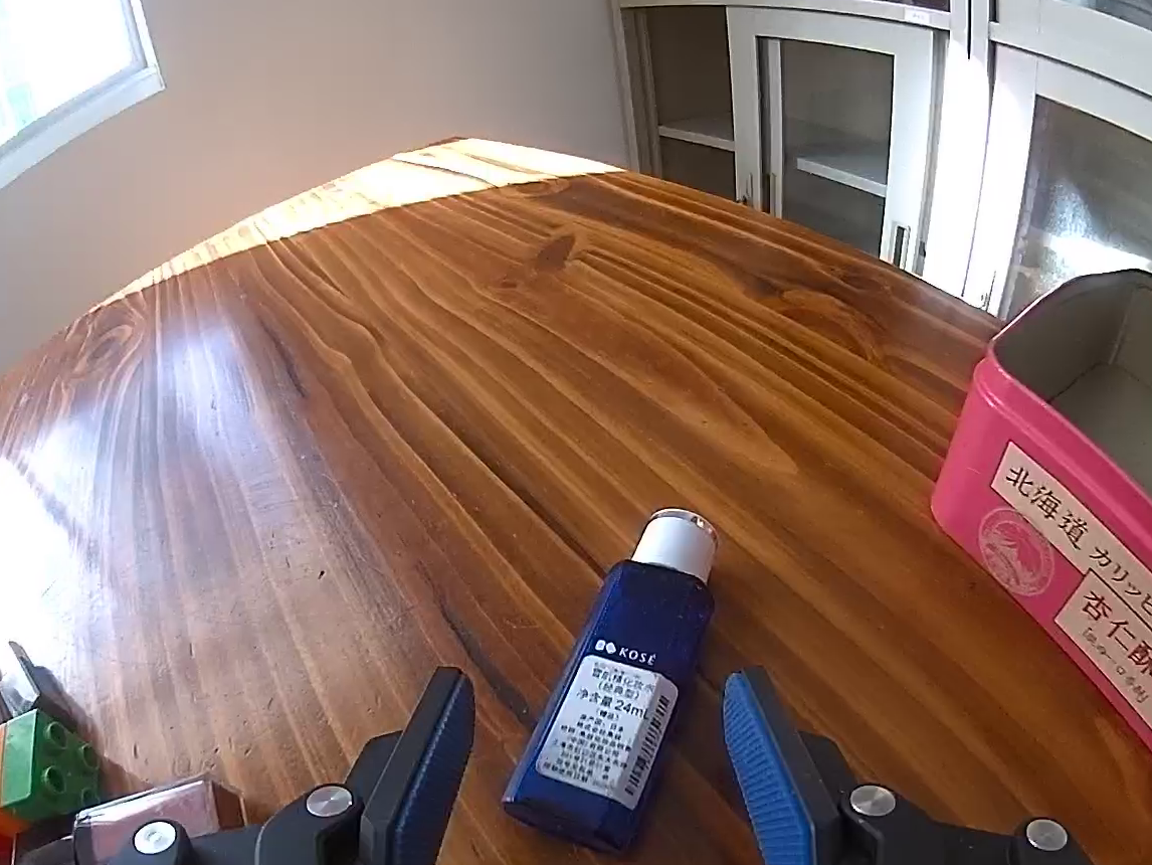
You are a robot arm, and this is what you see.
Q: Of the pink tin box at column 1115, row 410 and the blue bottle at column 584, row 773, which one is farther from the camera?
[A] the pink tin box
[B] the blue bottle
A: A
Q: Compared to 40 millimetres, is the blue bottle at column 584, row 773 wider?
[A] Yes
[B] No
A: B
